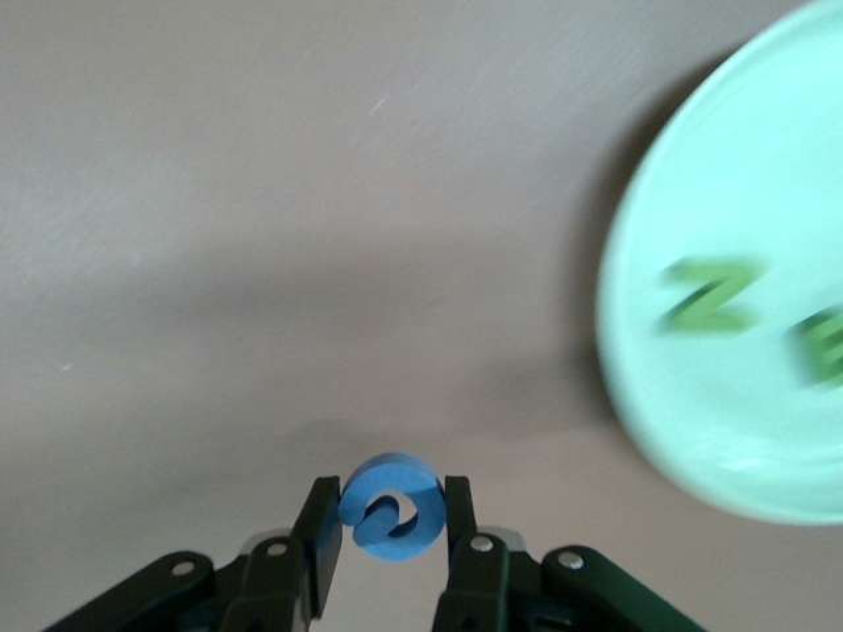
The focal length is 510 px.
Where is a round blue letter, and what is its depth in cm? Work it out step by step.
Pixel: (385, 481)
Edge pixels: (356, 470), (431, 544)
Size in pixels = sqrt((431 - 356)^2 + (544 - 470)^2) = 105 px
True size: about 3.1 cm
Distance = focal length * true size / size in pixels = 510 * 3.1 / 105 = 15.1 cm
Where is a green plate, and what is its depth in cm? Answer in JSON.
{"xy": [711, 421], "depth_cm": 21.9}
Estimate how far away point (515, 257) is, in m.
0.208
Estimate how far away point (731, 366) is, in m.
0.216
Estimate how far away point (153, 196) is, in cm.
20.2
